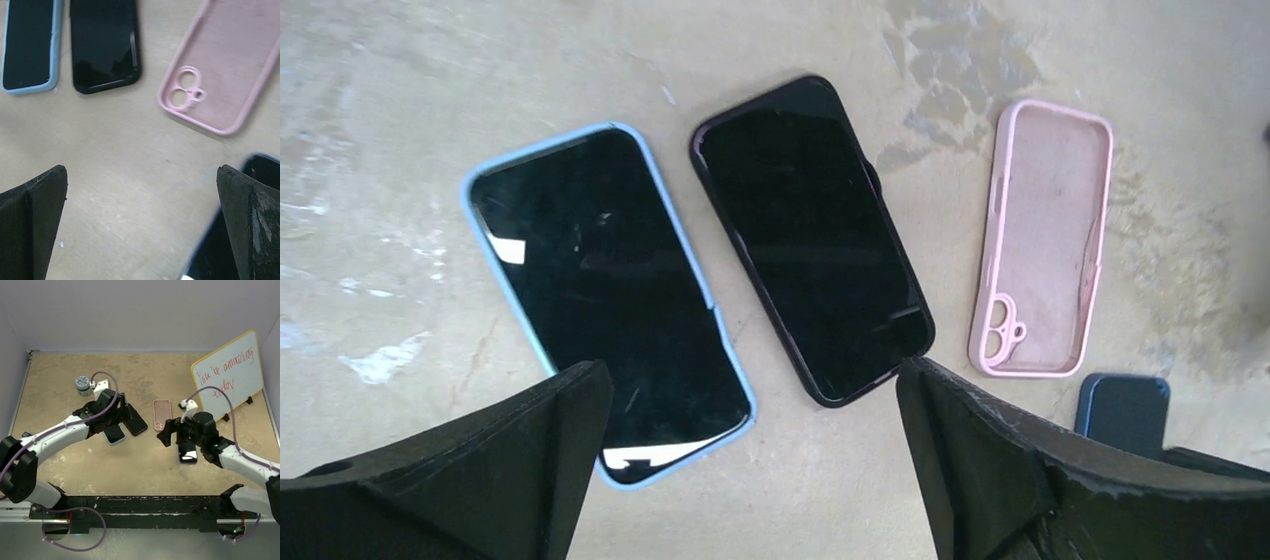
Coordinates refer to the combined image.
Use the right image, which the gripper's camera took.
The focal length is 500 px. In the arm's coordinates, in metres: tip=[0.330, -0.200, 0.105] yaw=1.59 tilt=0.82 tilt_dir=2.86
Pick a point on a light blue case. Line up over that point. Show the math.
Light blue case: at (607, 303)
Spot straight below the gripper: (709, 331)
Offset right in the image ≈ -0.043 m
Offset up in the image ≈ 0.013 m
Image right, in the arm's axes = (cos(yaw), sin(yaw)) = (cos(1.59), sin(1.59)) = (-0.019, 1.000)
Image up, in the arm's axes = (-sin(yaw), cos(yaw)) = (-1.000, -0.019)
Move = offset right × image right + offset up × image up = -0.043 × (-0.019, 1.000) + 0.013 × (-1.000, -0.019) = (-0.012, -0.043) m
Target = tip + move = (0.330, -0.200) + (-0.012, -0.043) = (0.318, -0.243) m
Length of the move = √((-0.012)² + (-0.043)²) = 0.045 m
Lined up before the move (within 0.02 m)? 0.045 ≥ 0.02, so no
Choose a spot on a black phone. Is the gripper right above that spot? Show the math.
Black phone: at (811, 239)
Spot straight below the gripper: (709, 331)
Offset right in the image ≈ 0.049 m
Offset up in the image ≈ 0.041 m
Image right, in the arm's axes = (cos(yaw), sin(yaw)) = (cos(1.59), sin(1.59)) = (-0.019, 1.000)
Image up, in the arm's axes = (-sin(yaw), cos(yaw)) = (-1.000, -0.019)
Move = offset right × image right + offset up × image up = 0.049 × (-0.019, 1.000) + 0.041 × (-1.000, -0.019) = (-0.042, 0.048) m
Target = tip + move = (0.330, -0.200) + (-0.042, 0.048) = (0.288, -0.152) m
Length of the move = √((-0.042)² + 0.048²) = 0.064 m
Lined up (within 0.02 m)? 0.064 ≥ 0.02, so no
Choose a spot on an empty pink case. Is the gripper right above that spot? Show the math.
Empty pink case: at (1044, 239)
Spot straight below the gripper: (709, 331)
Offset right in the image ≈ 0.194 m
Offset up in the image ≈ 0.044 m
Image right, in the arm's axes = (cos(yaw), sin(yaw)) = (cos(1.59), sin(1.59)) = (-0.019, 1.000)
Image up, in the arm's axes = (-sin(yaw), cos(yaw)) = (-1.000, -0.019)
Move = offset right × image right + offset up × image up = 0.194 × (-0.019, 1.000) + 0.044 × (-1.000, -0.019) = (-0.048, 0.193) m
Target = tip + move = (0.330, -0.200) + (-0.048, 0.193) = (0.282, -0.007) m
Length of the move = √((-0.048)² + 0.193²) = 0.199 m
Lined up (within 0.02 m)? 0.199 ≥ 0.02, so no
